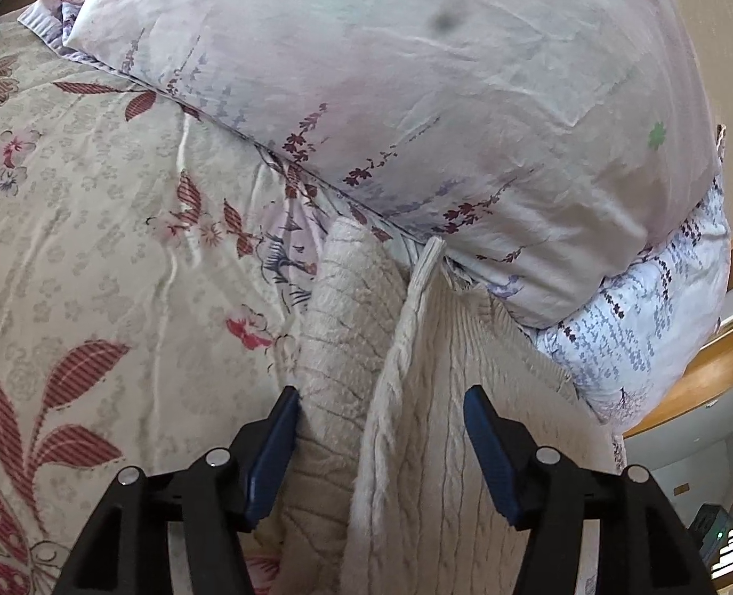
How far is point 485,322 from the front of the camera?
0.807 feet

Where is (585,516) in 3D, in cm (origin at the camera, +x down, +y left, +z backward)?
(5.6, -5.6, -5.6)

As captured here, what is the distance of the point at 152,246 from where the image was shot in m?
0.106

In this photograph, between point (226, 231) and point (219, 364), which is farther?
point (226, 231)

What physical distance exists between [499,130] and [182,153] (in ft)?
0.509

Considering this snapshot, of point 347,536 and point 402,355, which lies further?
point 402,355

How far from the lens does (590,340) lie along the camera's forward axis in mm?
307

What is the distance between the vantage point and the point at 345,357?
0.127 metres

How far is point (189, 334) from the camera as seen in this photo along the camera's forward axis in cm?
10.4

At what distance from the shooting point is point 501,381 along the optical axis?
0.207 m

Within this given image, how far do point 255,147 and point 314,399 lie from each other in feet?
0.457

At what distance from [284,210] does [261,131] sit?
0.153 ft

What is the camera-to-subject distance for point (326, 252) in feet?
0.478

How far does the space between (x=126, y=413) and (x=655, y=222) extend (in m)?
0.395

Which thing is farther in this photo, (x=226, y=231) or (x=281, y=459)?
(x=226, y=231)

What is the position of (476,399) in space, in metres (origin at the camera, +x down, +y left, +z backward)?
(0.035, -0.038, -0.105)

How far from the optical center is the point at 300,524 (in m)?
0.087

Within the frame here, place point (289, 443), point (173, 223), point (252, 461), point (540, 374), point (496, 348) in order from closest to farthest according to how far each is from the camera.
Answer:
point (252, 461) → point (289, 443) → point (173, 223) → point (496, 348) → point (540, 374)

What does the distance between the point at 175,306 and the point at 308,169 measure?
0.368 feet

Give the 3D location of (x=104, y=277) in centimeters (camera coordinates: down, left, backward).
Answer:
(-0.8, 9.3, -8.9)

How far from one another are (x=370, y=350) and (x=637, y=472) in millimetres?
108

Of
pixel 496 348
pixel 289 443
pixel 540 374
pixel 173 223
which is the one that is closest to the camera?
pixel 289 443

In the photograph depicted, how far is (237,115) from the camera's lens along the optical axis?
0.471 feet
